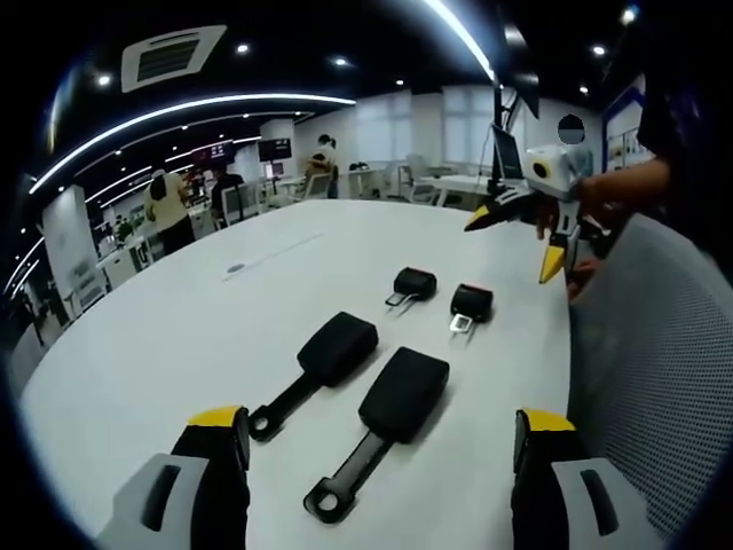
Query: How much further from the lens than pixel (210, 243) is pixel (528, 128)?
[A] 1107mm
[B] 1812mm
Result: [B]
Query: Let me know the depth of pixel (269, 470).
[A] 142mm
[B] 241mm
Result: [A]
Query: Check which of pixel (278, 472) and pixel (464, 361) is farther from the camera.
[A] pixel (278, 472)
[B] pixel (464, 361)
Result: [B]
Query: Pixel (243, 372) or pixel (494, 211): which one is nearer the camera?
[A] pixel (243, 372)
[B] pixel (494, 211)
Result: [A]
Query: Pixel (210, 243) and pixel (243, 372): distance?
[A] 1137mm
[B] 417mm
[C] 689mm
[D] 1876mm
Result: [C]
